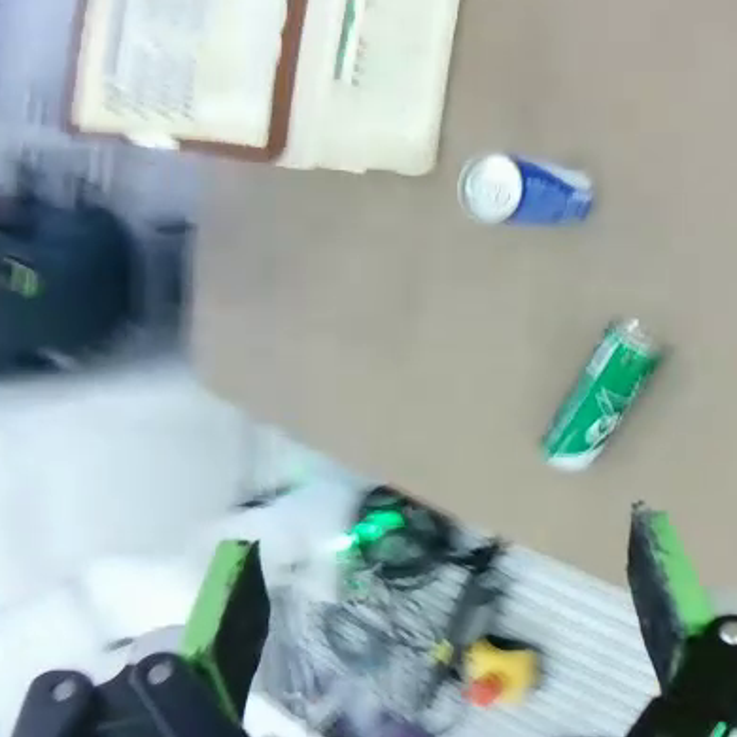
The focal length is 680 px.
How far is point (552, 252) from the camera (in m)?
0.606
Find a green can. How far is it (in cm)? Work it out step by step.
Pixel: (622, 363)
Edge pixels: (554, 465), (644, 330)
Span in the image = √((644 − 554)² + (465 − 330)²) = 162 px
Actual span ≈ 14.0 cm
Distance from the camera = focal length × actual span ÷ span in the image = 680 × 14.0 ÷ 162 = 58.8 cm
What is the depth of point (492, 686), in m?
0.829
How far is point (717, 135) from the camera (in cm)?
50.0
